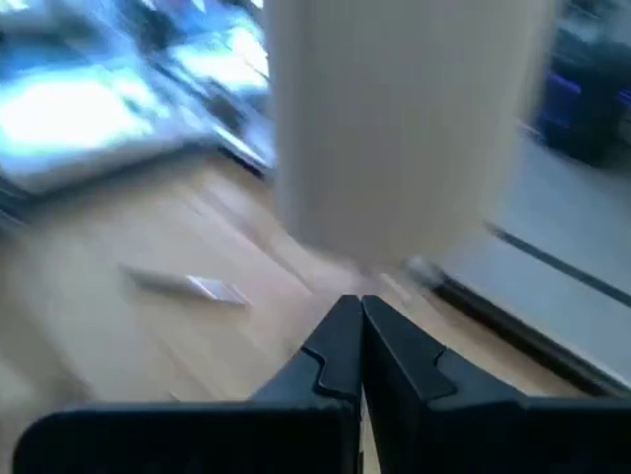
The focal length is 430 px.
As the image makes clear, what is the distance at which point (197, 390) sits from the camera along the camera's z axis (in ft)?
1.235

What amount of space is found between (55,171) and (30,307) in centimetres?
28.1

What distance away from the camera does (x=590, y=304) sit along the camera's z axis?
5.600 ft

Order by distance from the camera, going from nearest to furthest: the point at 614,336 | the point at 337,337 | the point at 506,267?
the point at 337,337, the point at 614,336, the point at 506,267

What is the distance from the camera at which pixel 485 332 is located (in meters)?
0.425

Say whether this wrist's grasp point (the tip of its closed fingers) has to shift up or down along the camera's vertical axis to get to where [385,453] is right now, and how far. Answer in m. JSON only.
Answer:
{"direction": "down", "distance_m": 0.022}

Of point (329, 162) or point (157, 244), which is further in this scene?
point (157, 244)

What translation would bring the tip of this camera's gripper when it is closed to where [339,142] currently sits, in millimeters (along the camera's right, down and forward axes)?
(-1, -65, 99)

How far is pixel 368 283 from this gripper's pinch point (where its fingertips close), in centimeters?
33.4

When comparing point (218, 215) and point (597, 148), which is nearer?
point (218, 215)

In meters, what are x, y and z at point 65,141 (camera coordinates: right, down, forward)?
(-0.436, -0.166, 0.748)

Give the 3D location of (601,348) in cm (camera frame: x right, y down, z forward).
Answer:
(105.0, 40.8, 152.9)

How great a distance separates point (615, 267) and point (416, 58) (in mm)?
2159

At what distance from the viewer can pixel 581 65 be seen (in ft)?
7.939

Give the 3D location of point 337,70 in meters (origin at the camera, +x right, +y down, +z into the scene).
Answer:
(0.010, -0.074, 0.190)

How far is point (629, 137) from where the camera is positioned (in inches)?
100.29

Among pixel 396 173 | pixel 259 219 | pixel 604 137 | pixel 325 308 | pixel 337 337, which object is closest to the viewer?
pixel 337 337

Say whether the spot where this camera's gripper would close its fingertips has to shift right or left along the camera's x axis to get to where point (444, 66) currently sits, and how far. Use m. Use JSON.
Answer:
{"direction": "right", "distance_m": 0.044}

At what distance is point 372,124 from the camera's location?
19.9 centimetres

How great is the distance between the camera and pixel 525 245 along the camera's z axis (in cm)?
200.9

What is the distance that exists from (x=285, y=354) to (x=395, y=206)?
0.235m

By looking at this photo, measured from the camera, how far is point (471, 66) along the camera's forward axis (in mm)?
188

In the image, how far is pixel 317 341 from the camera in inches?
3.04

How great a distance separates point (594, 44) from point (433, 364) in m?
2.956

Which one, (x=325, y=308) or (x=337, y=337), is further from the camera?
(x=325, y=308)

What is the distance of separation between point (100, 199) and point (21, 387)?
31.3cm

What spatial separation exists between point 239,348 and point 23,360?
0.660ft
